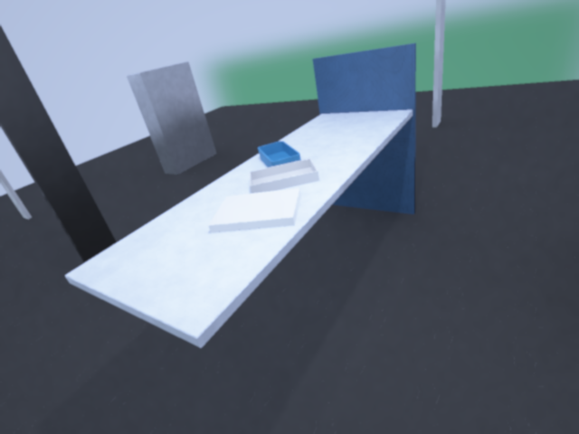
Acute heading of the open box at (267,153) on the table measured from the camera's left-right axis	71 deg
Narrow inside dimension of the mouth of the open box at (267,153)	10.7 cm
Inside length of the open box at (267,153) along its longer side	22.7 cm
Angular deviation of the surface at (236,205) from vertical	90 deg
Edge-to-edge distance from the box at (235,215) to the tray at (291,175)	3.9 cm
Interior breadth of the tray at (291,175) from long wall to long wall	12.8 cm
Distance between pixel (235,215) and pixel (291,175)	32.8 cm
